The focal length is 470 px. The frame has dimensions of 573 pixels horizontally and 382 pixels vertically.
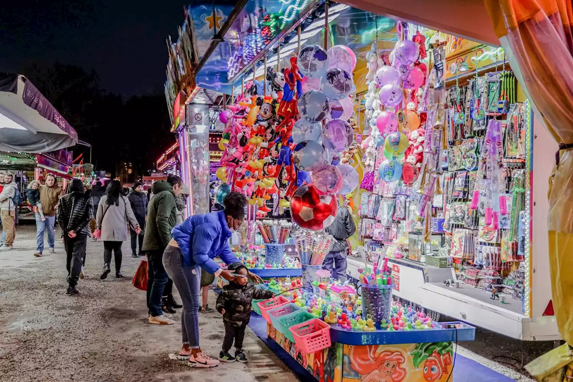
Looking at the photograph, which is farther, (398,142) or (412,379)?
(398,142)

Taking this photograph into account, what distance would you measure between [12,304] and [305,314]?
16.5 ft

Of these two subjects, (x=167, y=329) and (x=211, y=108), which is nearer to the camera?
(x=167, y=329)

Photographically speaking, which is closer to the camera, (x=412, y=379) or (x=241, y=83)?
(x=412, y=379)

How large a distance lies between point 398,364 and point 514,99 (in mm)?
3522

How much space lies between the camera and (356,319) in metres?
3.92

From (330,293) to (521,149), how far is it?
2.67 meters

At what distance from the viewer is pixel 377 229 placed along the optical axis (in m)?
8.30

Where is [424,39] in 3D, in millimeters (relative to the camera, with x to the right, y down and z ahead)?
(1771, -1946, 6074)

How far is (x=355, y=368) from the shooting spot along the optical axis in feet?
12.0

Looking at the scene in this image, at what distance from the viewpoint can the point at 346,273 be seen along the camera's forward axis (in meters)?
7.86

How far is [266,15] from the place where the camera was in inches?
189

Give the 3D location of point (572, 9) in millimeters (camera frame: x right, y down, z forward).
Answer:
(1499, -952, 2480)

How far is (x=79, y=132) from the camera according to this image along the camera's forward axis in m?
40.8

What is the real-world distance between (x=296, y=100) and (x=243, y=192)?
7.77 ft

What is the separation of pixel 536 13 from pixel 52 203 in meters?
11.8

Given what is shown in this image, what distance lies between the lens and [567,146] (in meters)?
2.38

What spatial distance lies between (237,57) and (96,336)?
3.97 m

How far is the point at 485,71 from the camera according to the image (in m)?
5.92

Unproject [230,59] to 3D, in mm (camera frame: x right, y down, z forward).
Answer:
(-771, -1815, 6555)

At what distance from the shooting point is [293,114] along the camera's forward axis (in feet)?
17.7

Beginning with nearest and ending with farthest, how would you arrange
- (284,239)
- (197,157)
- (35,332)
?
(35,332) < (284,239) < (197,157)

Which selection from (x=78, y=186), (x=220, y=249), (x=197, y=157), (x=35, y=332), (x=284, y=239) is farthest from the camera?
(x=197, y=157)
